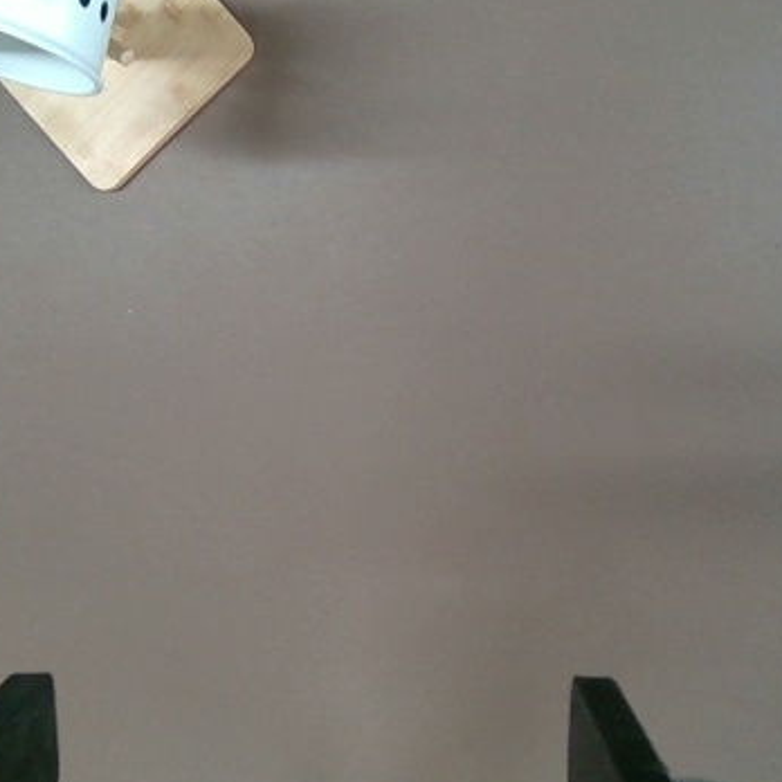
Operator: How much further along its pointing direction must the tool tip go to reach the level of the cup? Answer in millimeters.
Robot: Approximately 202 millimeters.
Operator: What is the lateral distance, with direction, from the gripper tips to the cup? Answer in millimeters.
Robot: 126 millimeters left.
Operator: Based on the hand-eye camera, up or down to aim at the cup?
Robot: Up.
